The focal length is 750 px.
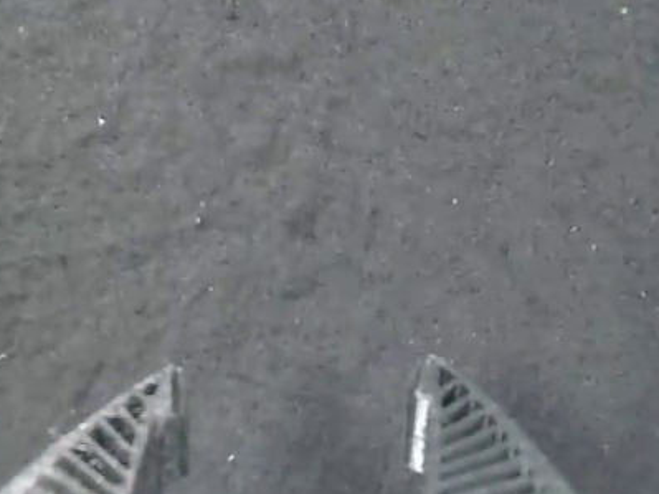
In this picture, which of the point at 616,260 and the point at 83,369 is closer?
the point at 83,369

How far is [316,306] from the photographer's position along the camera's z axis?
16.3 cm

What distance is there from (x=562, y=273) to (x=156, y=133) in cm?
9.7

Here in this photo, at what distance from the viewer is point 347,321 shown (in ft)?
0.535

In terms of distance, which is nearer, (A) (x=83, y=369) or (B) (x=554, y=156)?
(A) (x=83, y=369)

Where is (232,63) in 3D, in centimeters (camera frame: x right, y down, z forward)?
(-2.4, -4.4, 18.2)

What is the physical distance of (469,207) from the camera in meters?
0.175

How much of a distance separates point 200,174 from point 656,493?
11.7cm

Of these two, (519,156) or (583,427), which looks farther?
(519,156)

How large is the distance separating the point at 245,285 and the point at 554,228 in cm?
7.1

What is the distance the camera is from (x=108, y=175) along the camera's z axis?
16.9 cm

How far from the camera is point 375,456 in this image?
15.4 centimetres

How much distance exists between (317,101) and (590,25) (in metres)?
0.070

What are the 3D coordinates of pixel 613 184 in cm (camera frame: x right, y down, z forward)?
(6.4, -1.4, 18.0)

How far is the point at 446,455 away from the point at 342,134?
90 mm

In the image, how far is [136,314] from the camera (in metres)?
0.159

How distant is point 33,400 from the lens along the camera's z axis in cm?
15.0

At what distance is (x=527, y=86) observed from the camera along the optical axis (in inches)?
7.37

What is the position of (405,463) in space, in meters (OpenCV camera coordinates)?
(0.016, 0.044, 0.154)

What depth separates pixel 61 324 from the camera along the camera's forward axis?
0.156 meters

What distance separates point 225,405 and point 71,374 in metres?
0.033
